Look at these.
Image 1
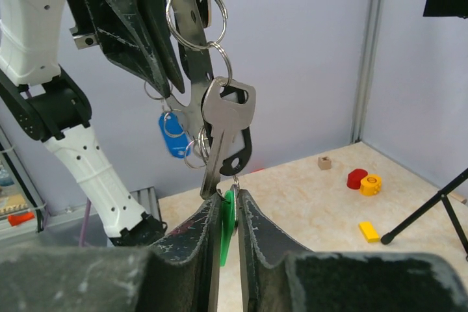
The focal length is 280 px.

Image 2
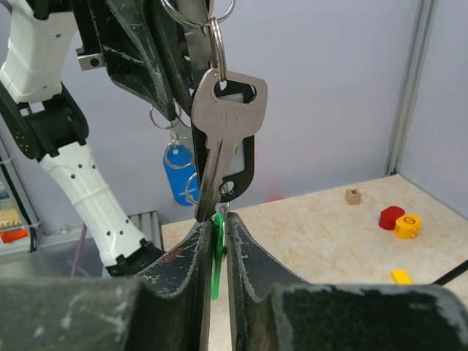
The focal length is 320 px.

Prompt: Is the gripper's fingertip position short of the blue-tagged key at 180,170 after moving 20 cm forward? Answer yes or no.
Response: No.

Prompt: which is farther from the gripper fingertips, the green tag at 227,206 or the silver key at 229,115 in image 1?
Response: The silver key.

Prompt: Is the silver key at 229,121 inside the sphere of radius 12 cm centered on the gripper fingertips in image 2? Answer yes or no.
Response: Yes.

